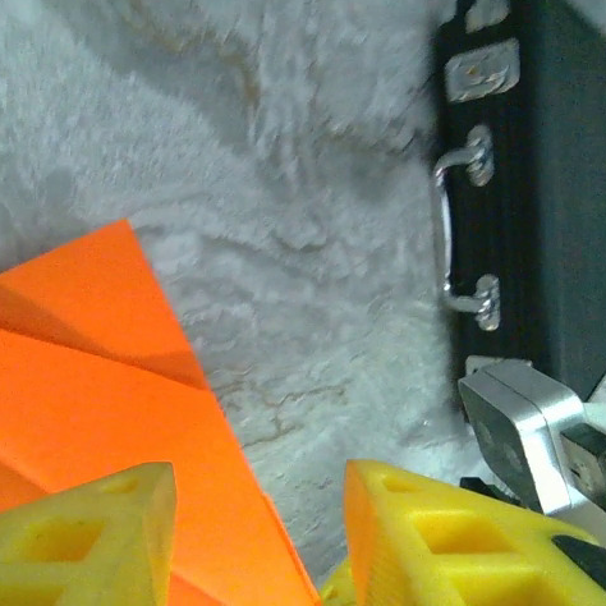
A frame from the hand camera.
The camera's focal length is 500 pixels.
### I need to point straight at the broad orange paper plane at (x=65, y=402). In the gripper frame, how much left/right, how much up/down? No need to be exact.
Go 60mm to the left and 25mm down.

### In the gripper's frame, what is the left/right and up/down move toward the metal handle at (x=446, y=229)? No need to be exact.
Move the gripper 128mm to the right and 30mm down.

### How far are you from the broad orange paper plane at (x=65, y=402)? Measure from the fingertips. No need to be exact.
roughly 88mm

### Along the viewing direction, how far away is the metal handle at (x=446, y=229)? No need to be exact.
Its depth is about 336mm.

